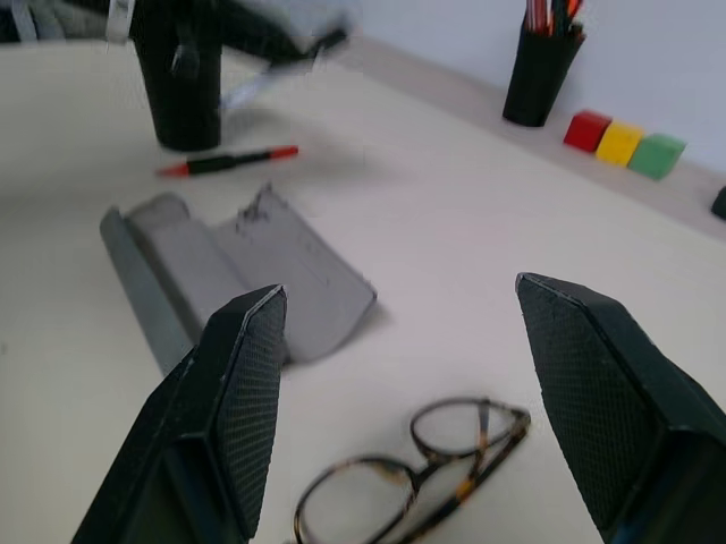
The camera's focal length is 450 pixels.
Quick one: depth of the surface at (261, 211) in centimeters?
33.4cm
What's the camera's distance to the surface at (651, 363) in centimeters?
6.4cm
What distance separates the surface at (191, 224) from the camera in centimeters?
31.7cm
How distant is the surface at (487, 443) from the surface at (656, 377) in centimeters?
17.3cm
